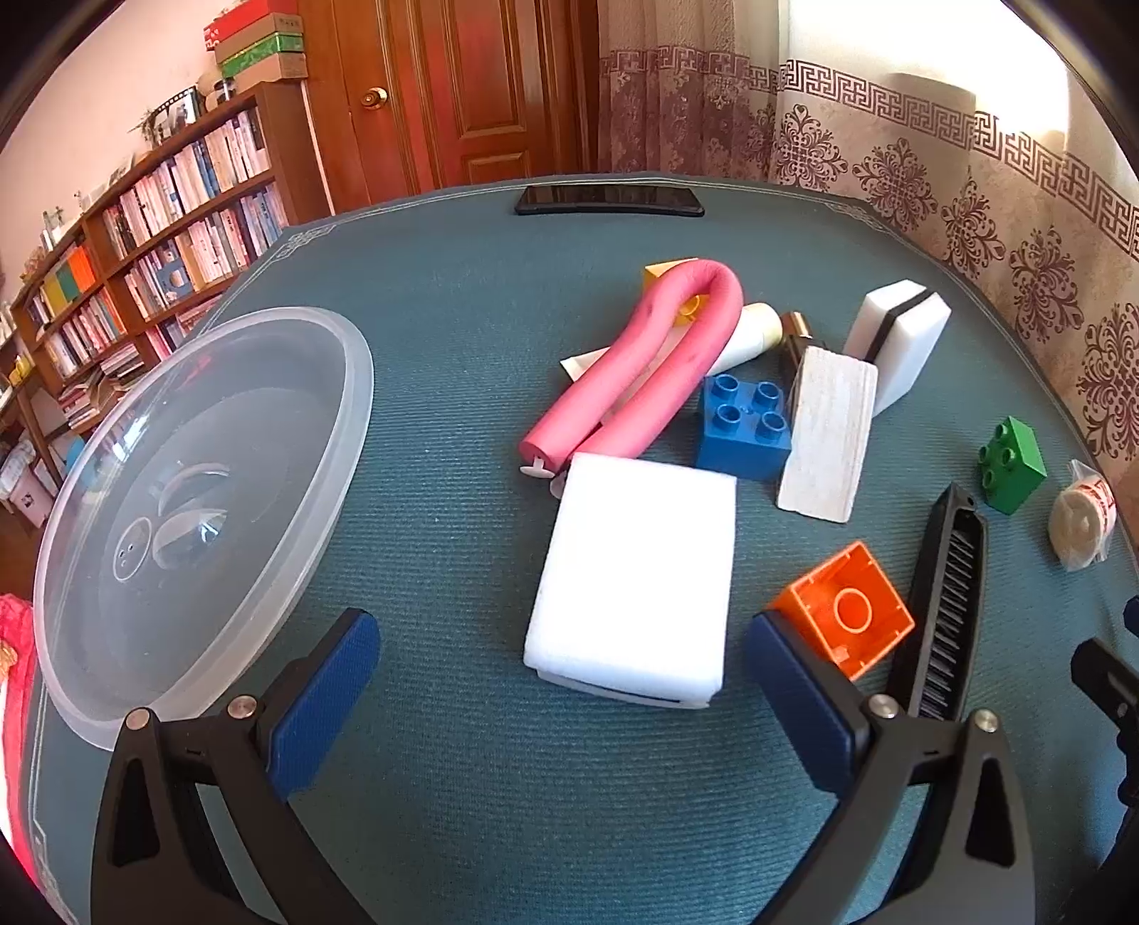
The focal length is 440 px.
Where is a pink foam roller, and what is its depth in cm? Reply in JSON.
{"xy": [563, 432], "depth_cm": 13.6}
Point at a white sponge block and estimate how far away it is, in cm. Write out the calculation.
Pixel: (631, 608)
Edge pixels: (544, 565), (728, 596)
Span in the image = √((728 - 544)² + (596 - 565)²) = 187 px
Physical span ≈ 4.3 cm
Depth = focal length · physical span / span in the image = 440 · 4.3 / 187 = 10.1 cm
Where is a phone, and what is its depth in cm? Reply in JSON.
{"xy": [552, 197], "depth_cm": 32.9}
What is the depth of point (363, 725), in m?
0.103
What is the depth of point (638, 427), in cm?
13.9
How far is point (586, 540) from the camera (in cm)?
10.3
